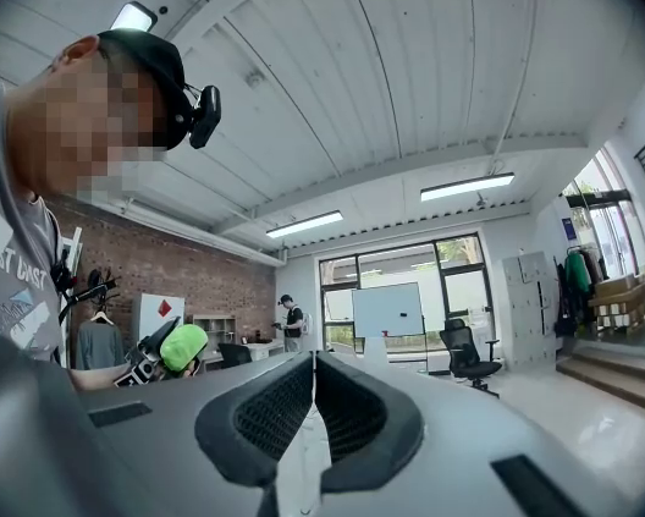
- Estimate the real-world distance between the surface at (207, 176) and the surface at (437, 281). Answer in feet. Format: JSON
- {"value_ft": 13.8}
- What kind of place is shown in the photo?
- It is an indoor workspace with a white ceiling, a brick wall and large windows.
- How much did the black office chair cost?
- I can't tell the chair's price from the photo.
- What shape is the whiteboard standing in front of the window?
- The whiteboard is rectangular.
